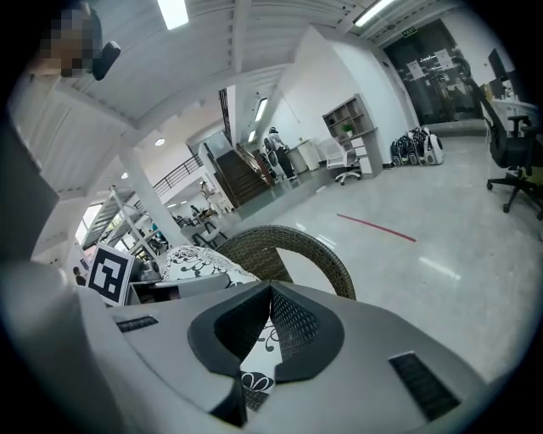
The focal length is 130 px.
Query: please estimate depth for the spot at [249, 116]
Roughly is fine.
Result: 3.7 meters
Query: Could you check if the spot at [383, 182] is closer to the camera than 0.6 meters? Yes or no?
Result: no
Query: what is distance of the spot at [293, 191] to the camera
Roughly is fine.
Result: 2.4 meters
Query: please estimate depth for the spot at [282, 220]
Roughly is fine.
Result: 2.1 meters
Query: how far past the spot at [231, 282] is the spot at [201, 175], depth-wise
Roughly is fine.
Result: 6.3 meters
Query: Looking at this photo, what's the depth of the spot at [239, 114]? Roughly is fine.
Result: 2.9 meters
